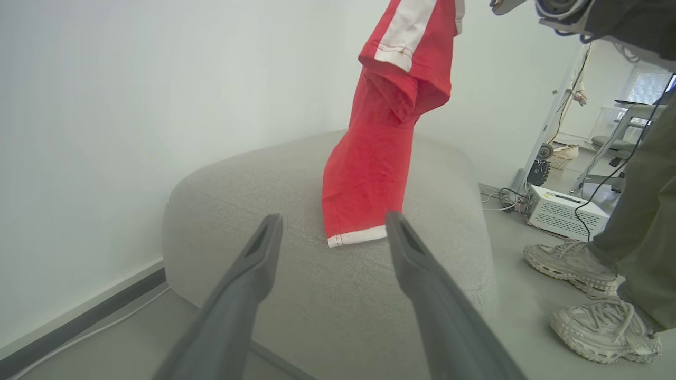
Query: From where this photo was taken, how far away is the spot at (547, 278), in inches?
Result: Roughly 34.8 inches from the viewpoint.
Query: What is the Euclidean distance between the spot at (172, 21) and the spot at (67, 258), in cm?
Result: 48.6 centimetres
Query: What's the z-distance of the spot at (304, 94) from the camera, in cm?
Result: It's 94.4 centimetres away.
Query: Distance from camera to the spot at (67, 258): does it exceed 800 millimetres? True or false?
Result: false
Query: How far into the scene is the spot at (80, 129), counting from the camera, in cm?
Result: I'd estimate 40.5 centimetres.
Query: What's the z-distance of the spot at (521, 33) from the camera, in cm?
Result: It's roughly 115.5 centimetres from the lens.
